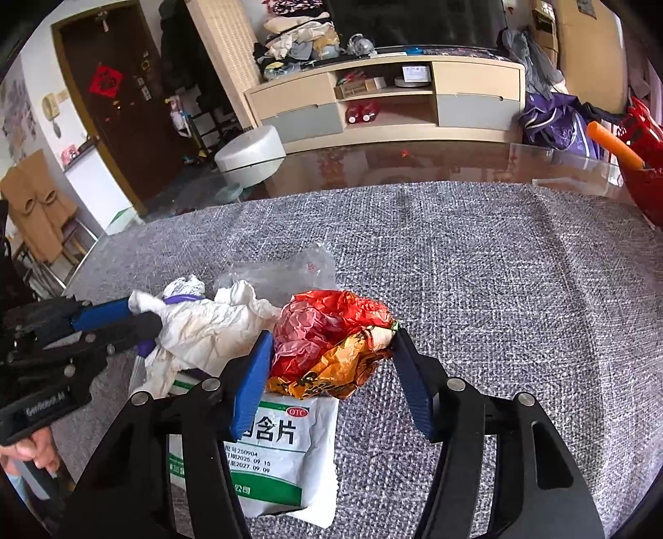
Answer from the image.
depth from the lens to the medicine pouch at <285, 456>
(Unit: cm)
Maybe 9.0 centimeters.
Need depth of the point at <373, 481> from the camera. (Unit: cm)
The depth is 9.0 centimeters.
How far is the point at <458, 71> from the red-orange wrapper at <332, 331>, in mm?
Roughly 1299 millimeters in a straight line.
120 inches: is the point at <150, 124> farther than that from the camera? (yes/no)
no
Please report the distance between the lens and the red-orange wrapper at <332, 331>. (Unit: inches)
It's 4.4 inches away.
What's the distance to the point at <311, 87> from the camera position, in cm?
It's 104.6 centimeters away.
